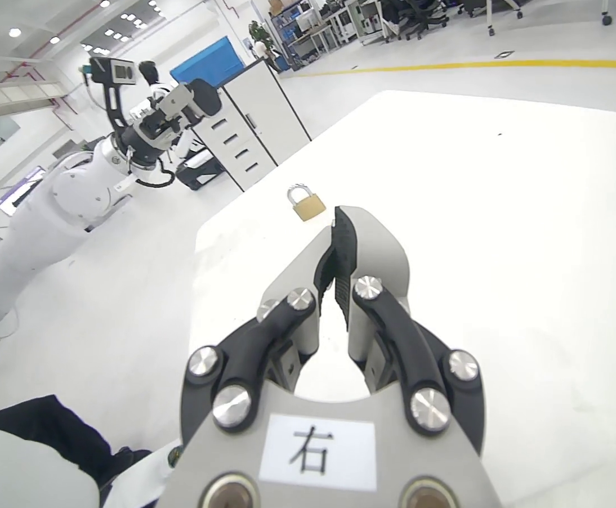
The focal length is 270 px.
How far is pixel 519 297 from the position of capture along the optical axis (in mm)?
198

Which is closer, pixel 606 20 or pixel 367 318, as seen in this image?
pixel 367 318

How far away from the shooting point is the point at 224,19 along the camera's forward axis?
4.86 metres

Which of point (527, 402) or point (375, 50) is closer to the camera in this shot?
point (527, 402)

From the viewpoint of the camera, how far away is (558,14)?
68.12 inches

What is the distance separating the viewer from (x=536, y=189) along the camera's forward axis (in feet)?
0.78

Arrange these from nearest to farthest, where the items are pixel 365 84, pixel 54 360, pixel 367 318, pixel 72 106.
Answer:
pixel 367 318, pixel 54 360, pixel 365 84, pixel 72 106

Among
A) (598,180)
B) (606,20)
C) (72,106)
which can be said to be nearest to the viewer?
(598,180)

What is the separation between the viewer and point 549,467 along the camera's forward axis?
0.14m

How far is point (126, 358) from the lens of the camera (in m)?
1.92

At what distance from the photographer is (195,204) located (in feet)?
10.47

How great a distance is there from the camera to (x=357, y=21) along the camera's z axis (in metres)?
4.00

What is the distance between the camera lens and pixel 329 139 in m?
0.61

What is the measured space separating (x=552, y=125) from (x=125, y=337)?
2.56m

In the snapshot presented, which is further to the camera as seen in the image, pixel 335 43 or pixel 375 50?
pixel 335 43

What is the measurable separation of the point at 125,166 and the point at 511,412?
514mm

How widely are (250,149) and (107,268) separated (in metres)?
2.42

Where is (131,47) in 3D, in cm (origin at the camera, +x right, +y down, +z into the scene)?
(-334.6, -385.2, 457.5)

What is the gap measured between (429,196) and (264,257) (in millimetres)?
263

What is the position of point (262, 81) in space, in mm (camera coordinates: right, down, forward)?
(-335, -1296, 1878)

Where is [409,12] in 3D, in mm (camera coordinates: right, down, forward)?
(1461, -3458, 3285)

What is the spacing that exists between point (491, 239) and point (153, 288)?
8.458 feet

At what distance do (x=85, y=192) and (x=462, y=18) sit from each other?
4.44 metres
